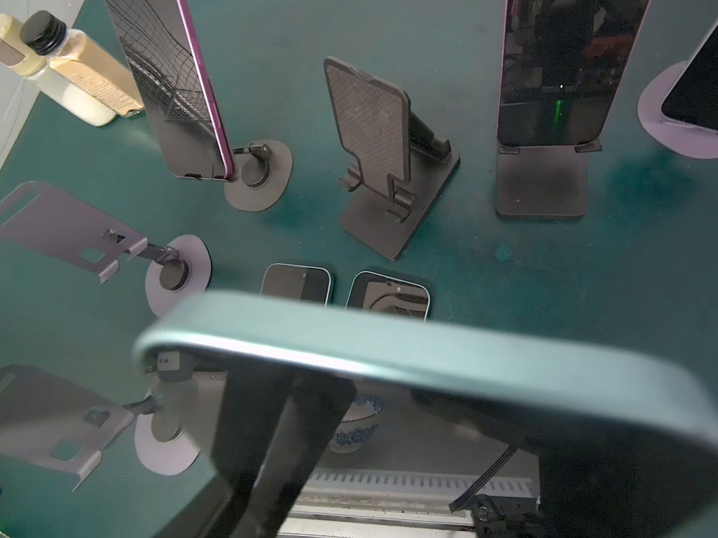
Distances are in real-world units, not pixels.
1. How far is pixel x=130, y=360 located from pixel x=592, y=271?
0.447 m
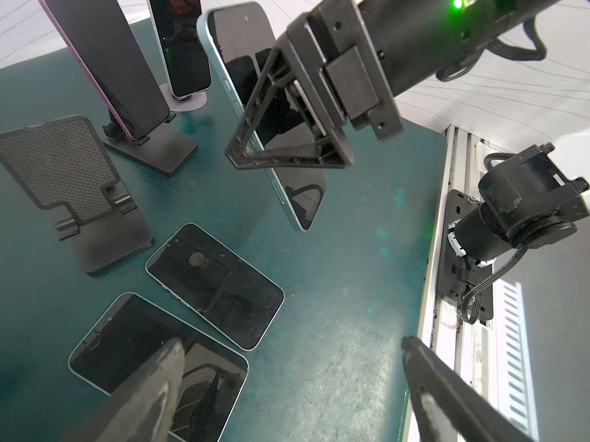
2. How far is pixel x=278, y=60 located from pixel x=132, y=309?
0.254 m
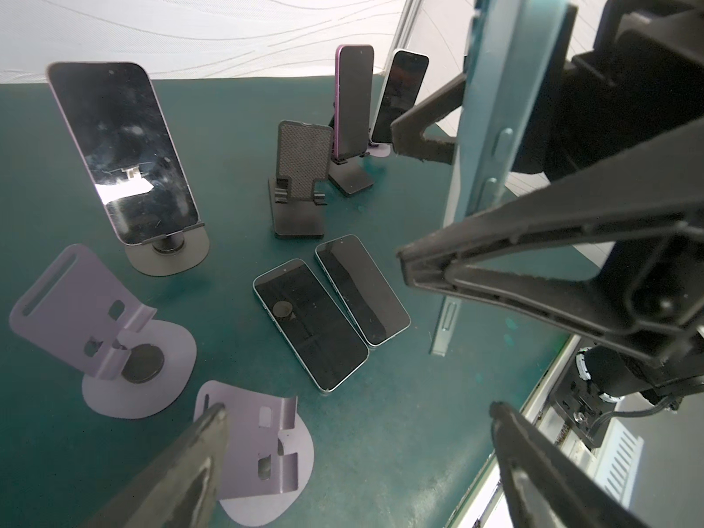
3. How far is pixel x=471, y=68 located from pixel x=621, y=243?
0.062 m
